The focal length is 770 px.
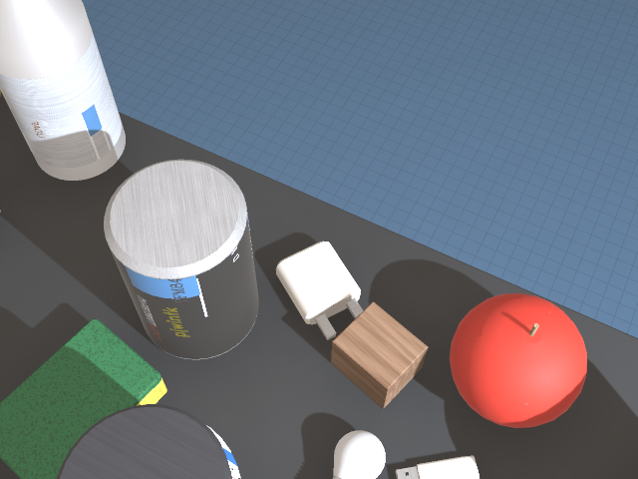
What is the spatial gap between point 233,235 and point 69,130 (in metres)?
0.17

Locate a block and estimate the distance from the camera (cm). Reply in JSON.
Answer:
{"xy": [378, 354], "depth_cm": 43.9}

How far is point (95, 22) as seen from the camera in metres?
1.87

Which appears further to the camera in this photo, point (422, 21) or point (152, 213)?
point (422, 21)

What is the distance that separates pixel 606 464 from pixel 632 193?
50.85 inches

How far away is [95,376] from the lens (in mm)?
440

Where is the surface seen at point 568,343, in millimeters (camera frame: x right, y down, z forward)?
(132, 55, 410)

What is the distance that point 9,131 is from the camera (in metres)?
0.57

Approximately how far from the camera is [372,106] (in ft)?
5.69

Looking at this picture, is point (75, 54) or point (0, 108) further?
point (0, 108)

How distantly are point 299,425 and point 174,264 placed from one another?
0.13 meters

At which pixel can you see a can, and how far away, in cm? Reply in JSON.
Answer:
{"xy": [185, 256], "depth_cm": 38.4}

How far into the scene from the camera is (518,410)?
40.8cm

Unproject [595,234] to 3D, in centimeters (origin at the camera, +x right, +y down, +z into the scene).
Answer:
(55.9, -1.1, 156.1)

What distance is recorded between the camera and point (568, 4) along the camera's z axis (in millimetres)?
1912

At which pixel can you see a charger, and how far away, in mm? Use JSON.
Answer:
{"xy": [319, 285], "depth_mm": 478}

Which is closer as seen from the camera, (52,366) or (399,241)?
(52,366)

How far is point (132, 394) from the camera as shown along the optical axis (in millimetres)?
434

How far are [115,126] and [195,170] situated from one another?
0.489 feet

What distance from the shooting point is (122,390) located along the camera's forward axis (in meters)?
0.43
